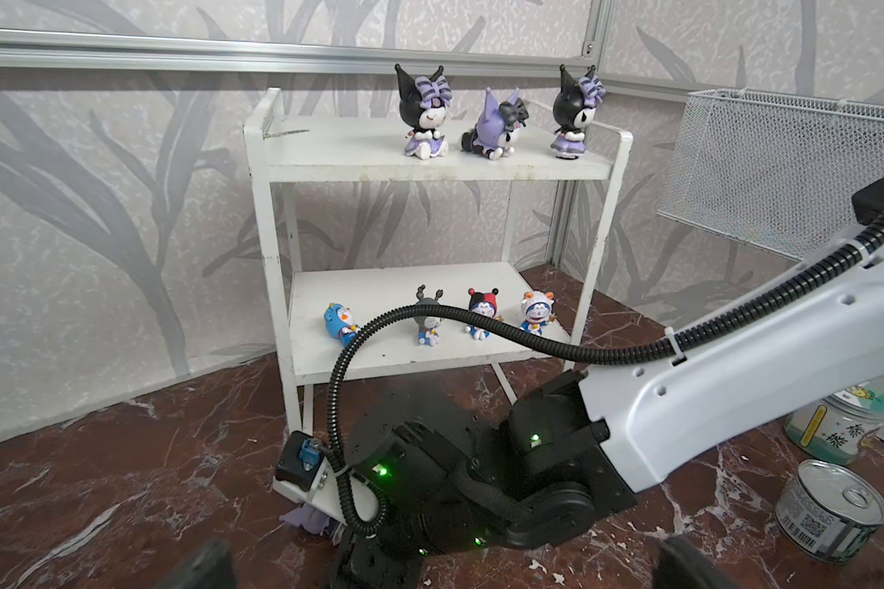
Explaining to a person looking back at the camera: is the blue-white toy at x=338, y=322 on their left or right relative to the black-headed purple toy at x=582, y=95?
right
To find the black-headed purple toy at x=582, y=95 in the image after spotting the blue-white toy at x=338, y=322, should I look left or right?
right
